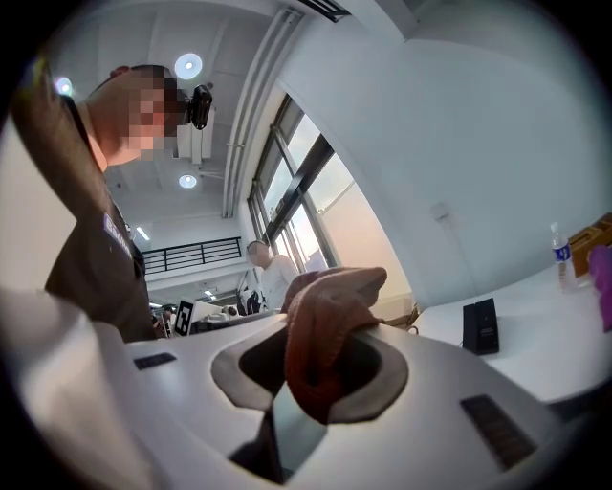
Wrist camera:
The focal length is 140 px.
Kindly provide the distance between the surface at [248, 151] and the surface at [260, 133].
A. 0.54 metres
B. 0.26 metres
A.
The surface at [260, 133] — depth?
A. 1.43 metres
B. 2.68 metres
B.
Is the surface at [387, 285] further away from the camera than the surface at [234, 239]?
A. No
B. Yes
A.
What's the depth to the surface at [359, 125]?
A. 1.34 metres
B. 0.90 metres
B.
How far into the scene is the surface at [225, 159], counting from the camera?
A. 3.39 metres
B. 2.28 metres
A.
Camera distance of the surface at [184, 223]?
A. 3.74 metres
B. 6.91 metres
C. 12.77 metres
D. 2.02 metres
A.
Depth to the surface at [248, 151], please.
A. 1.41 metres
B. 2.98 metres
B.
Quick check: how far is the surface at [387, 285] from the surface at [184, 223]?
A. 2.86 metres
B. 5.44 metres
B.
